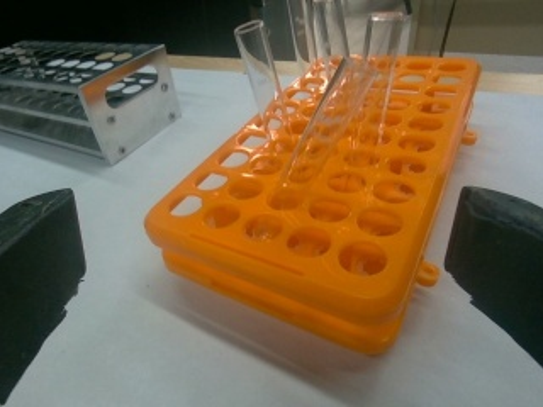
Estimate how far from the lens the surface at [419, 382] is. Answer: Approximately 157 mm.
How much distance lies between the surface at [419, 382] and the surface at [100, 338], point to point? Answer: It's about 151 mm.
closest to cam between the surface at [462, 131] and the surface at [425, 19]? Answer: That would be the surface at [462, 131].
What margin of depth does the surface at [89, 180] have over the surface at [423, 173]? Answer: 119 mm, approximately.
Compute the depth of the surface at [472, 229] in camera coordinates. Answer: I'd estimate 78 mm.
